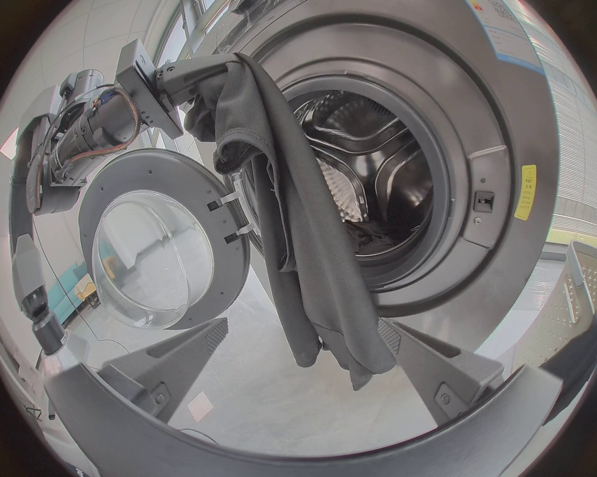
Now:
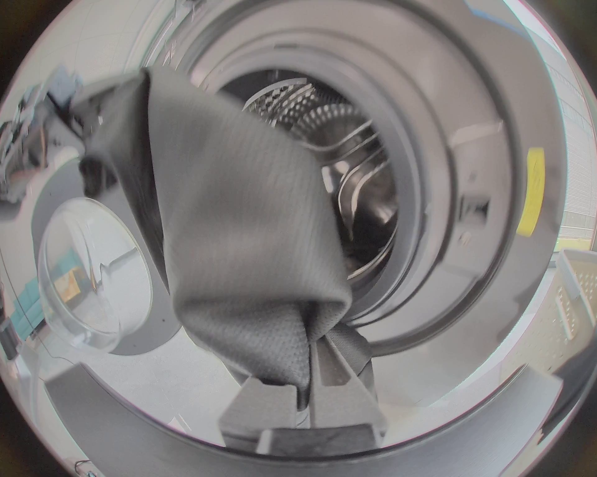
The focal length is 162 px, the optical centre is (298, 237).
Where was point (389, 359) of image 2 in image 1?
[421, 318]
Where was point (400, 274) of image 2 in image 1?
[433, 244]
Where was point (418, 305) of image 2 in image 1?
[445, 269]
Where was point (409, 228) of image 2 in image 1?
[440, 212]
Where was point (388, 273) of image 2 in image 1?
[425, 244]
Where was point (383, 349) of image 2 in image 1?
[416, 309]
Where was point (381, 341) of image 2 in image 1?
[415, 301]
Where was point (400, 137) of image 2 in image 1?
[437, 152]
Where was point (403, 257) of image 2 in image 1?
[435, 232]
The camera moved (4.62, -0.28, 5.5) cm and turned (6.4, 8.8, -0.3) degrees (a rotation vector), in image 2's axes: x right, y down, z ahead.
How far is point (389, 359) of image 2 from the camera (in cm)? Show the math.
Match in image 1: (421, 318)
Lens distortion: too large to triangulate
Estimated depth ≈ 15.9 cm
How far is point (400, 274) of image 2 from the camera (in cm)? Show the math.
Match in image 1: (433, 244)
Lens distortion: too large to triangulate
Estimated depth ≈ 11.5 cm
